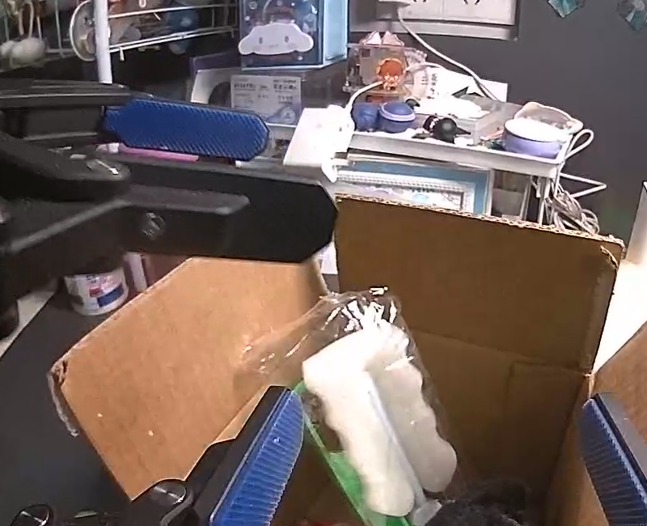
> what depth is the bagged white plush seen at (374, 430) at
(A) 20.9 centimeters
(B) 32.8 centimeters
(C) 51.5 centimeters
(A)
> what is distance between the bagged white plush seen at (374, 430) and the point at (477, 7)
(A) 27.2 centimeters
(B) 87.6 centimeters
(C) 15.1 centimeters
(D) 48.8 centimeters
(D)
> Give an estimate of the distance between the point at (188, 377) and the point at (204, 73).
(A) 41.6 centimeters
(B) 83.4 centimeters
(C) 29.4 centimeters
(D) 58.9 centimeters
(A)
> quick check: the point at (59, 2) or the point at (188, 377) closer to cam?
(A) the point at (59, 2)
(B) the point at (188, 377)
(B)
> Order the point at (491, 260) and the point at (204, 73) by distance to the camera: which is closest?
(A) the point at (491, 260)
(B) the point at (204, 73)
(A)
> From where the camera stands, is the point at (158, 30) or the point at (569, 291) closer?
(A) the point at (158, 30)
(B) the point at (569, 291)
(B)
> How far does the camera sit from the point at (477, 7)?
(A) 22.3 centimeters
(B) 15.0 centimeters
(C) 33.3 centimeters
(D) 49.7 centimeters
(D)
